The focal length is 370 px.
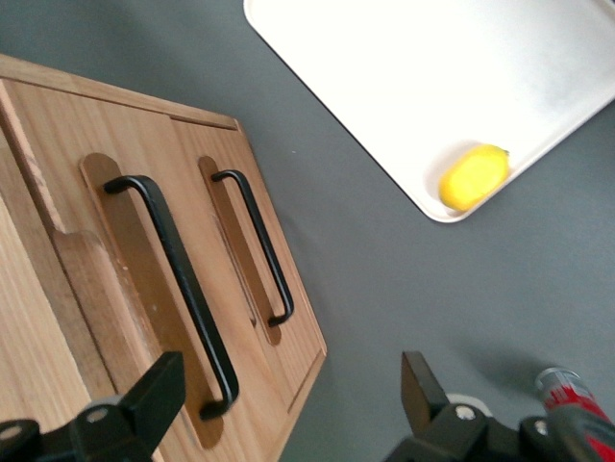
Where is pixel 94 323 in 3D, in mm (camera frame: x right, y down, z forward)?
(-125, 53, 210)

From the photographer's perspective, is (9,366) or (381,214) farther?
(381,214)

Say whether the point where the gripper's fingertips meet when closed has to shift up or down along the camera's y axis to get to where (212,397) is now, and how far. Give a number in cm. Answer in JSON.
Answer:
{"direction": "down", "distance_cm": 6.2}

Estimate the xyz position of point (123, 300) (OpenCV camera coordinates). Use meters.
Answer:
(-0.116, 0.043, 0.226)

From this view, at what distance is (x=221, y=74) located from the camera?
490mm

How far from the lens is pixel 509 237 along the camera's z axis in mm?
432

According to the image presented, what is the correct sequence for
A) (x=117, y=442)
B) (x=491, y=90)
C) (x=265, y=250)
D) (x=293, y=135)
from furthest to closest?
(x=293, y=135) > (x=491, y=90) > (x=265, y=250) > (x=117, y=442)

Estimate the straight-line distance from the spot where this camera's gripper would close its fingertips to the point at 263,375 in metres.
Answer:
0.207

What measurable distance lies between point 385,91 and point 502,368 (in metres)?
0.371

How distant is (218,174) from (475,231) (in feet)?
0.993

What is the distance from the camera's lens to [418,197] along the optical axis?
44.8 cm

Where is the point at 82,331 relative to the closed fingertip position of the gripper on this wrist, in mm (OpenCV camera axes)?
(-115, 1, 43)

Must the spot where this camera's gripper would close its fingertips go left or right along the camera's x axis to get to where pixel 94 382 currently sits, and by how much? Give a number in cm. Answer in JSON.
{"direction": "left", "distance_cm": 10.6}

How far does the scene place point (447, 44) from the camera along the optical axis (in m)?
0.410

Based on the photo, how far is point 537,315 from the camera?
0.440 meters

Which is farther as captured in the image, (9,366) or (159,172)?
(159,172)

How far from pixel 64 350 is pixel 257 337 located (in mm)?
184

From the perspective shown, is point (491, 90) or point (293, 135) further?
point (293, 135)

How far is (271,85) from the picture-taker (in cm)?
47.5

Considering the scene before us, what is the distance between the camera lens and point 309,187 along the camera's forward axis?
1.597ft

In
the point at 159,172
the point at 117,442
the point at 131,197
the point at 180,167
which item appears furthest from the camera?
the point at 180,167

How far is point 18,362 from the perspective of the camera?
7.96 inches

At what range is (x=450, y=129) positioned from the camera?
0.425m

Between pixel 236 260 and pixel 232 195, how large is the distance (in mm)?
75

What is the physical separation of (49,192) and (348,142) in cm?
33.5

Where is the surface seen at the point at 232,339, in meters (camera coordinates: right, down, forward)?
(-0.068, 0.092, 0.314)

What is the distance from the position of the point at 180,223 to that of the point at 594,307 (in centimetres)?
45.8
